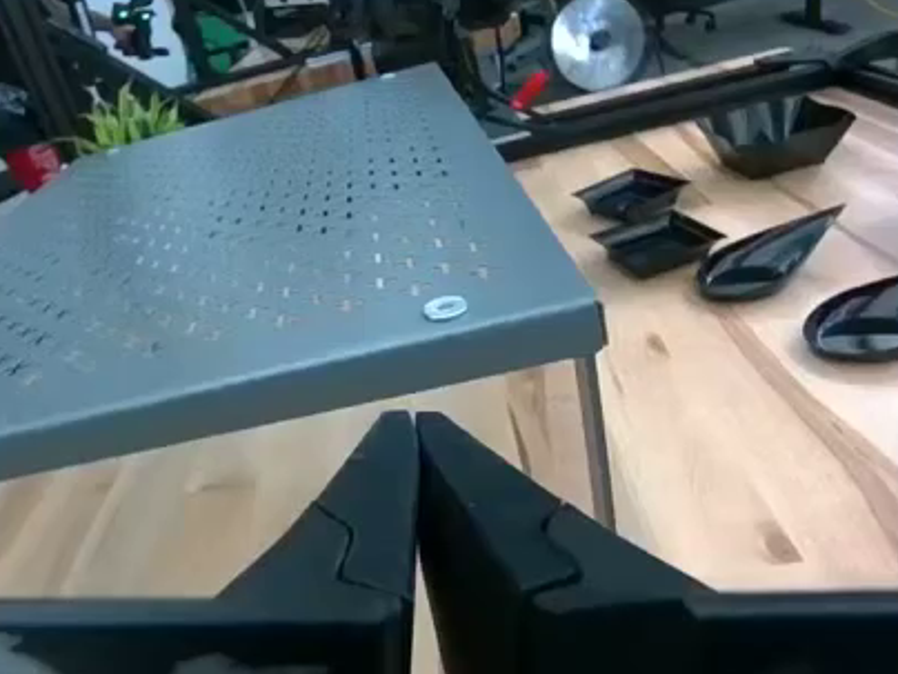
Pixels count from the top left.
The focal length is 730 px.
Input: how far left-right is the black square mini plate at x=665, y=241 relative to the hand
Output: Right by 7.2 in
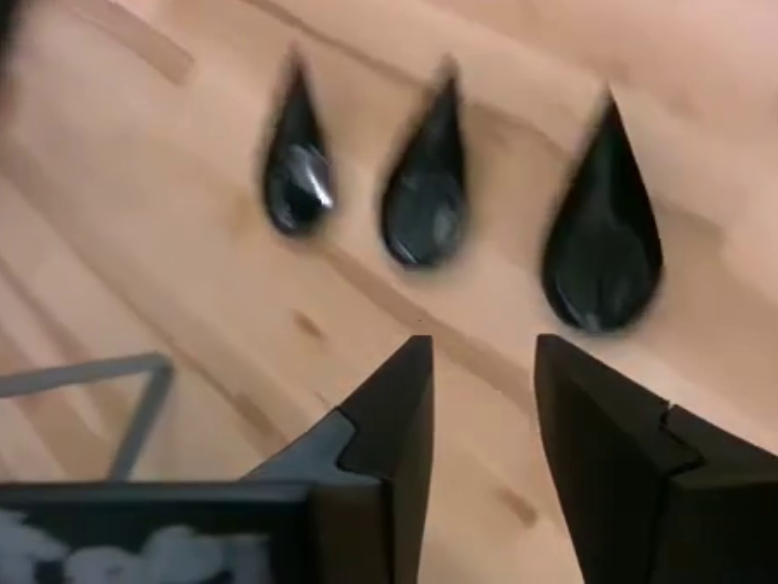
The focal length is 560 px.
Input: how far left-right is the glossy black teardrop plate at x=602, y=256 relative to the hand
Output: Right by 2.2 in
